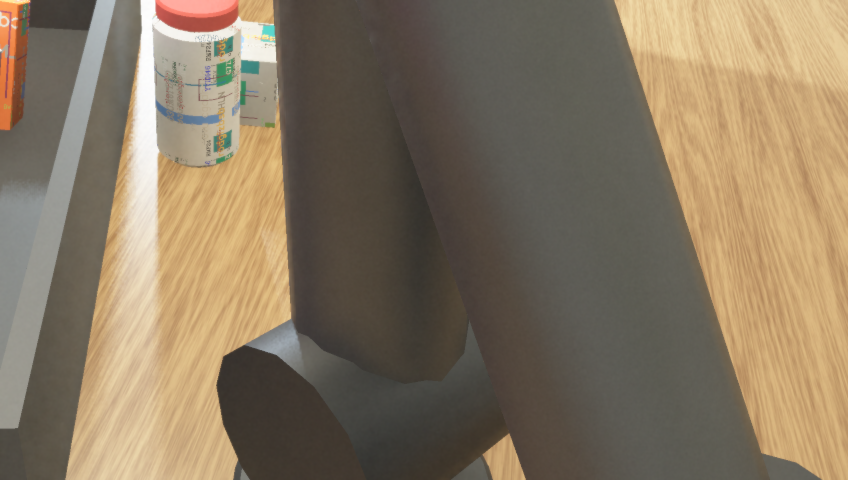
Question: how far away is the jar at <197, 80> from the camera in this shot
Measure in inches.
Answer: approximately 28.6in

Question: Distance from camera to the spot at pixel <523, 108>: does it exceed 8.1in? True or false?
Answer: true

Question: What is the distance between the camera and the spot at pixel <374, 473> in inches?
Answer: approximately 16.0in

Question: How much distance lies between the spot at pixel <488, 455> and the jar at <197, 80>, point to point in inches?
Answer: approximately 13.8in

Question: Please report the distance between the lens and the spot at pixel <829, 156>. Measure in inches.
Answer: approximately 36.7in

Question: How far away does the spot at pixel <60, 365> sit from the point where this was shot in inches?
Answer: approximately 20.3in

Question: camera to the spot at pixel <696, 306> distance pls
Measure in inches.
Answer: approximately 12.5in

Question: Taking the spot at pixel <250, 403> as the closer one, how much farther is the spot at pixel <488, 455> in inches?
Answer: approximately 5.5in

